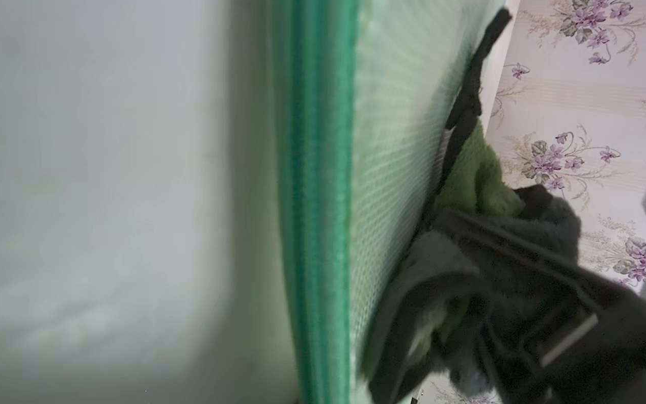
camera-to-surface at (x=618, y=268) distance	21.9 inches
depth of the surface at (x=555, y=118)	22.4 inches
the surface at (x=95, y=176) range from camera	1.5 inches
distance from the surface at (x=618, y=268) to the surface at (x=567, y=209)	21.2 inches
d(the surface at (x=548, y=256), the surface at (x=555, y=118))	20.7 inches
